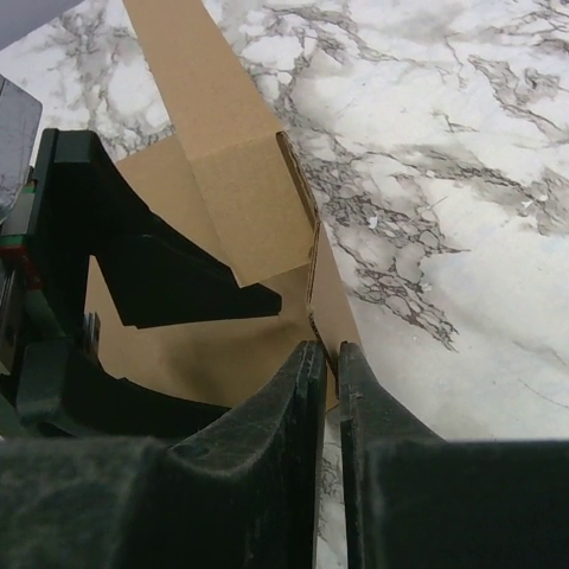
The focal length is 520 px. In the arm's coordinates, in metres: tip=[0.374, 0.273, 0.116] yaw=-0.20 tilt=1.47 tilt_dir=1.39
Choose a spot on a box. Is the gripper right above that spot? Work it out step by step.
Box: at (218, 180)
Where the gripper would land: (381, 452)
Error right in the picture ≈ -0.025 m
Error up in the picture ≈ 0.039 m
Picture right, in the arm's axes = (cos(yaw), sin(yaw)) = (cos(-0.20), sin(-0.20)) = (0.980, -0.199)
Picture up, in the arm's axes = (-sin(yaw), cos(yaw)) = (0.199, 0.980)
Move = error right · picture right + error up · picture up = -0.025 · (0.980, -0.199) + 0.039 · (0.199, 0.980) = (-0.017, 0.043) m
Target = tip + move = (0.374, 0.273) + (-0.017, 0.043) = (0.357, 0.316) m
Length of the move = √((-0.017)² + 0.043²) = 0.046 m
Lined up (within 0.02 m)? 0.046 ≥ 0.02, so no
